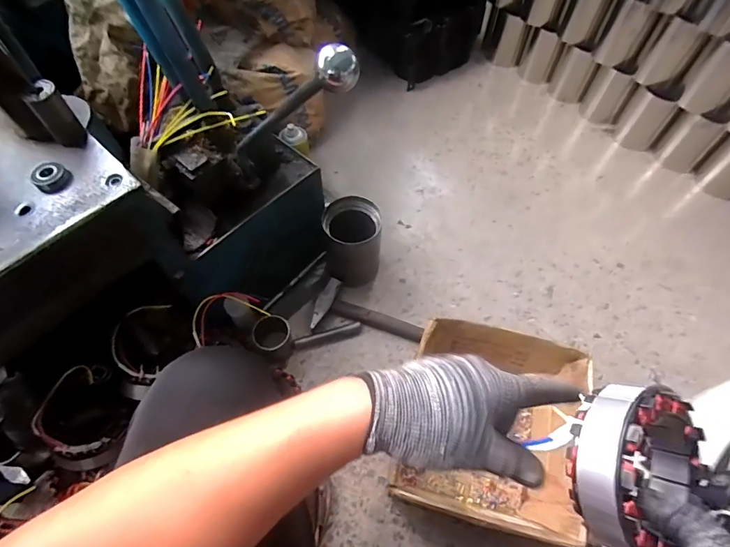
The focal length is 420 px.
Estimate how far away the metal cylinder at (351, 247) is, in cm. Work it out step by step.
Opposite edges: (346, 196), (360, 286)
Physical size ≈ 19.8 cm
Size in pixels = sqrt((360 - 346)^2 + (286 - 196)^2) = 91 px
Distance = focal length * physical size / size in pixels = 420 * 19.8 / 91 = 91.4 cm
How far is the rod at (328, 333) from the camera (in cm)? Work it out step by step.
Opposite edges: (294, 344), (362, 326)
Physical size ≈ 15.1 cm
Size in pixels = sqrt((362 - 294)^2 + (344 - 326)^2) = 70 px
Distance = focal length * physical size / size in pixels = 420 * 15.1 / 70 = 90.6 cm
